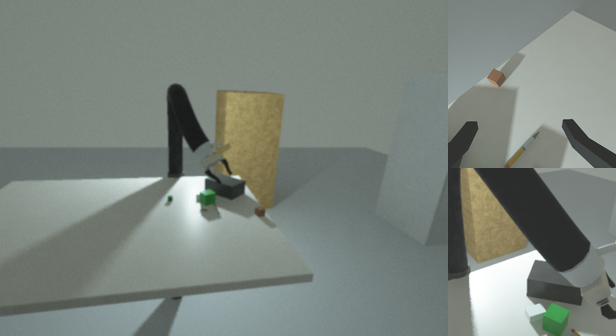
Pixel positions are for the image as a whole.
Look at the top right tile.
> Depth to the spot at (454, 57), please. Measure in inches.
That's 52.1in.
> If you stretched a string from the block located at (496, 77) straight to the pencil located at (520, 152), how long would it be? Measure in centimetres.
Estimated: 17.0cm.
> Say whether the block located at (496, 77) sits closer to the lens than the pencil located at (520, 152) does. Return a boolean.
false
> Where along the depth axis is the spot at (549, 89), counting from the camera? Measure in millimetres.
The depth is 277mm.
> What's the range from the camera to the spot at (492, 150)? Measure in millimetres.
Maybe 223mm.
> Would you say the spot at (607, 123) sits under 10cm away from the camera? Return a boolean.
false
